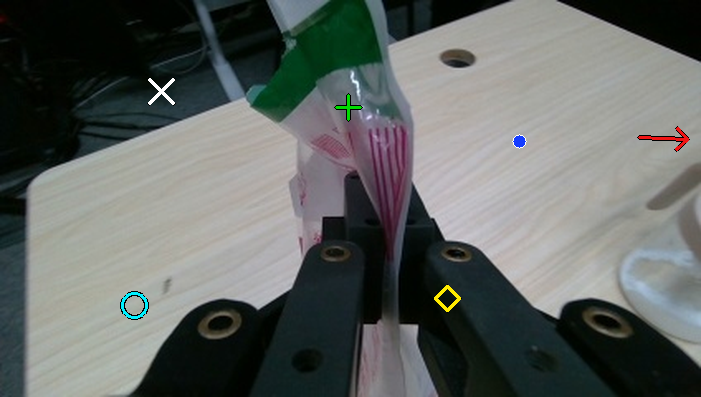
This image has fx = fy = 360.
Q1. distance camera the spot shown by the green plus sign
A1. 90 millimeters

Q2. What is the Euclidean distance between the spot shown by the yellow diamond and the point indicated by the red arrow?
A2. 482 millimeters

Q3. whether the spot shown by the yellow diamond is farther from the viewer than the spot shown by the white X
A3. nope

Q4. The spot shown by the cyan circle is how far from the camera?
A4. 302 millimeters

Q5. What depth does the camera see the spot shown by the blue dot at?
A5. 398 millimeters

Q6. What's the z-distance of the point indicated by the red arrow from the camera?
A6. 389 millimeters

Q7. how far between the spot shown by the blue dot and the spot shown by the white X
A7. 1578 millimeters

